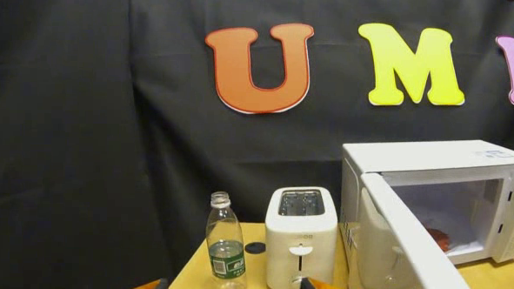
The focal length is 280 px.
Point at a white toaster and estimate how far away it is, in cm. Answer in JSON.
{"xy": [300, 238], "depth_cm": 39.3}
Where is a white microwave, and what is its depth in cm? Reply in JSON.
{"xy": [477, 164], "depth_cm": 34.0}
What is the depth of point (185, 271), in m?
0.513
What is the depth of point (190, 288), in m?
0.455
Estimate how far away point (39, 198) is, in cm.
52.9
